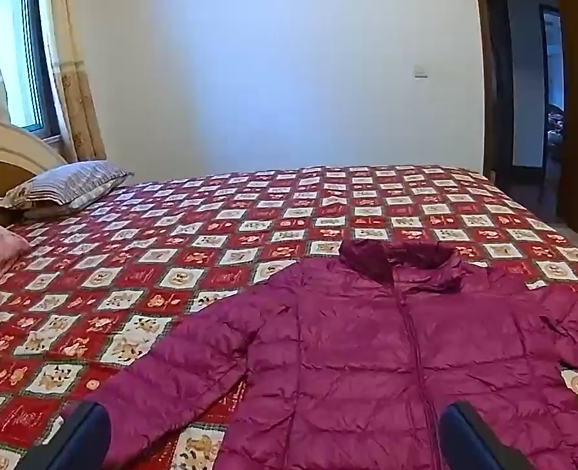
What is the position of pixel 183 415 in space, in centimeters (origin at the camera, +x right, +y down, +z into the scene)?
(-12.3, 20.8, 41.7)

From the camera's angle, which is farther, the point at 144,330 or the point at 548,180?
the point at 548,180

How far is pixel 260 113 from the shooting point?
2.473 meters

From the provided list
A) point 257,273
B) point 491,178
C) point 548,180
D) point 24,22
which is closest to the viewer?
point 257,273

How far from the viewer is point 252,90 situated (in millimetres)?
2424

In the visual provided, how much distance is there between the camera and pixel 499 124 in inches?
152.82

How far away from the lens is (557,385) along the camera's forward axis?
0.378 m

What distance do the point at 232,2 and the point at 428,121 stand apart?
1464mm

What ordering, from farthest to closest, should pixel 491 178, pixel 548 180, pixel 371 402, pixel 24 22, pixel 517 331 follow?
pixel 548 180 > pixel 491 178 > pixel 24 22 > pixel 517 331 > pixel 371 402

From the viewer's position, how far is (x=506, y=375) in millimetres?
406

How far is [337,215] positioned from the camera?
1.076m

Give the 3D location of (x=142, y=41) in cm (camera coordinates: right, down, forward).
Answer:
(-94.4, -132.2, 229.8)

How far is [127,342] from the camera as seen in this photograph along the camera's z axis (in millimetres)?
580

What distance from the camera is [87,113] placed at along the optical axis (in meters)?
1.978

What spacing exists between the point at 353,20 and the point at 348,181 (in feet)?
4.660

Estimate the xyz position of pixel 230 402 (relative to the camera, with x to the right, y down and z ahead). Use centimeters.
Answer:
(-7.1, 20.2, 44.7)

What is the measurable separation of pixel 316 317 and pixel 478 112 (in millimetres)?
2398

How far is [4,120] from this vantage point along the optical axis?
144.6 centimetres

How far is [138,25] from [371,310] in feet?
8.291

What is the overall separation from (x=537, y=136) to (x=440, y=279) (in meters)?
4.393

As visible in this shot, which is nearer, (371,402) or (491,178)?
(371,402)

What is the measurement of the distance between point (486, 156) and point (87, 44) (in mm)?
2831

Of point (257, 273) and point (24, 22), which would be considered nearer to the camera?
point (257, 273)
